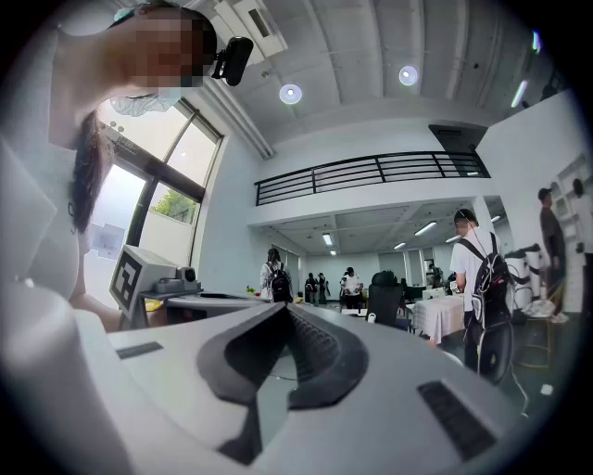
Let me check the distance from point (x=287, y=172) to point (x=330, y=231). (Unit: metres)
2.06 meters

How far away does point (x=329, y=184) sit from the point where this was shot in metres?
3.01 meters

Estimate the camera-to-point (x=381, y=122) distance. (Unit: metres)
2.87 meters

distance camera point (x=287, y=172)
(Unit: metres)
3.59 meters

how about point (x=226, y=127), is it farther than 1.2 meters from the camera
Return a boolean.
true

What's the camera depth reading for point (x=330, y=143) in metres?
3.30 meters

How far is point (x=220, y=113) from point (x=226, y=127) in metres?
0.38 meters

